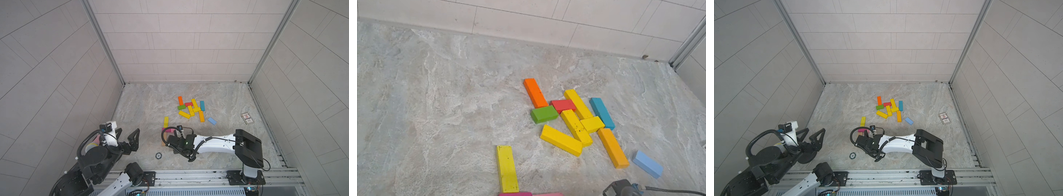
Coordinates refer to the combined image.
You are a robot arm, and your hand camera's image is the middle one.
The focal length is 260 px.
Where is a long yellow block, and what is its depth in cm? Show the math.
Location: (506, 169)
Edge pixels: (502, 145), (510, 192)
Apparent size = sqrt((510 - 502)^2 + (192 - 145)^2) = 48 px
True size: about 8.0 cm
Depth = focal length * true size / apparent size = 260 * 8.0 / 48 = 43.3 cm
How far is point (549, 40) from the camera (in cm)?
82.3
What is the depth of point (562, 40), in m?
0.831
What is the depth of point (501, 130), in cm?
52.3
